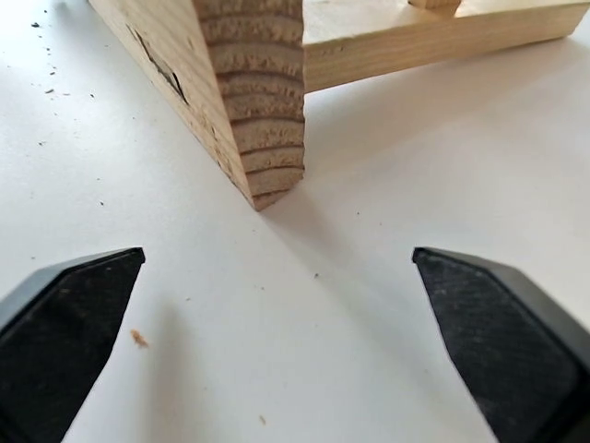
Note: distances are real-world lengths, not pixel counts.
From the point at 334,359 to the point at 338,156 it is 8.7 centimeters.
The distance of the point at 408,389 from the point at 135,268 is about 8.9 centimeters.
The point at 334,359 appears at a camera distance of 8.7 centimeters.
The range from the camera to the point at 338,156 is 12.9 centimeters.
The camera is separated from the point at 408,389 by 8.2 centimeters.
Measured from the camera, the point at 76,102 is 14.3 centimeters away.
